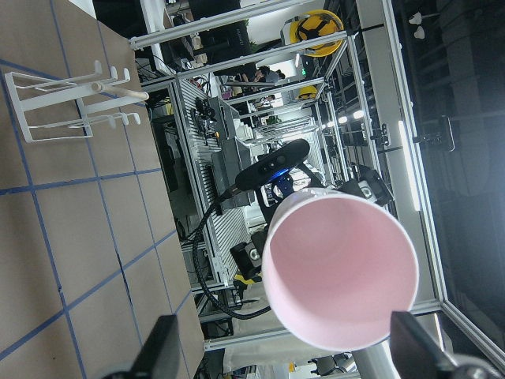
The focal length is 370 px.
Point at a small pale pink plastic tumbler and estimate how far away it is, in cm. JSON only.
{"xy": [341, 268], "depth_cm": 29.3}
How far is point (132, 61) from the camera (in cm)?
132.4
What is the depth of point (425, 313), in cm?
150.7
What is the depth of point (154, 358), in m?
0.11
